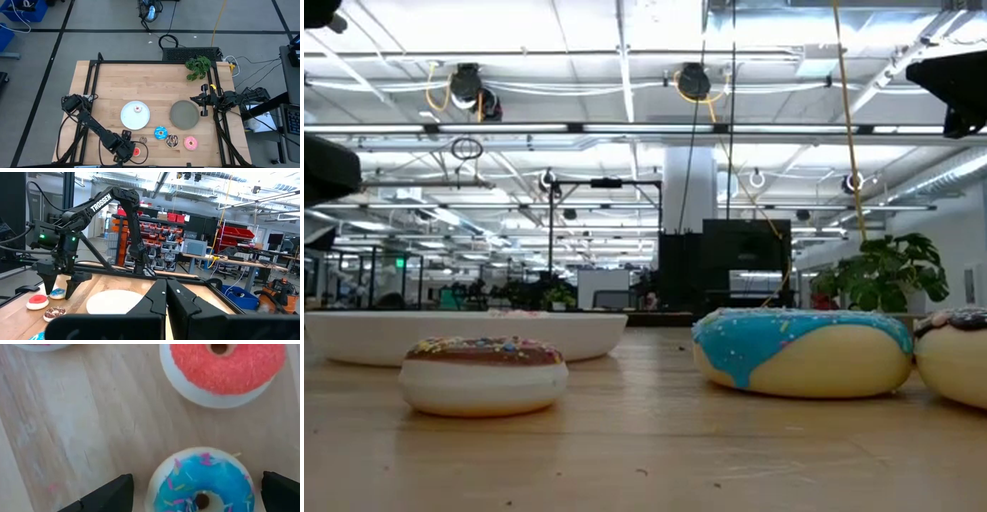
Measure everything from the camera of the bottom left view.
camera to the small red donut at [223, 353] distance pls
[centimeters]
about 8.6 cm
Which is more close to camera, the surface at [201, 356] or the surface at [137, 365]?
the surface at [201, 356]
nearer the camera? the surface at [251, 403] or the surface at [238, 349]
the surface at [238, 349]
From this vantage point, how far off is the small blue donut at [202, 500]? [centimeters]
about 9.1 cm
What depth would a depth sensor at the camera report for the surface at [286, 421]? [centimeters]
about 10.0 cm
How far back from the lens is the surface at [109, 425]? [centimeters]
about 10.9 cm
Depth reading at the surface at [78, 398]? [centimeters]
about 10.9 cm
